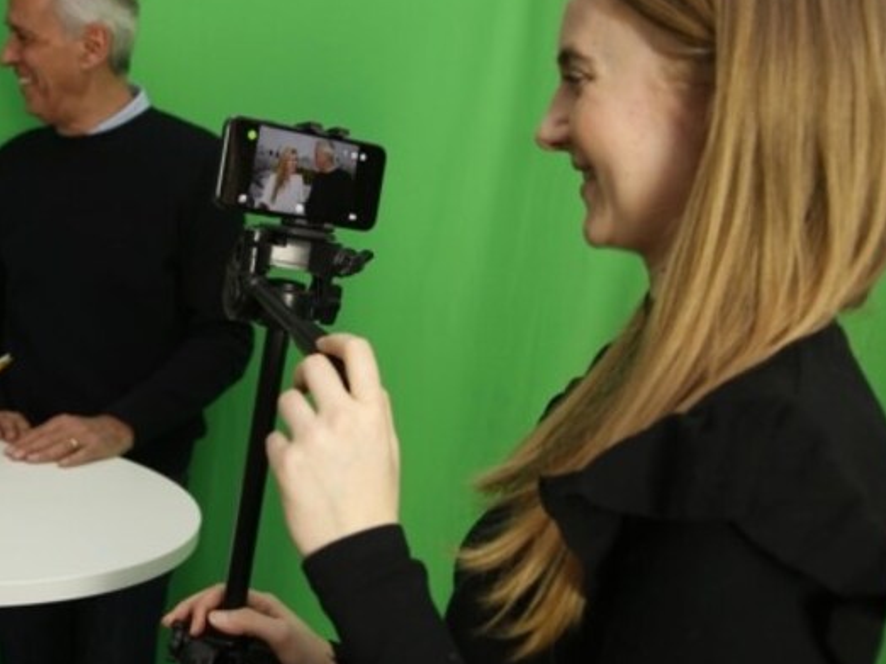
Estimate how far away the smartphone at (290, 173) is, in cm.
123.6
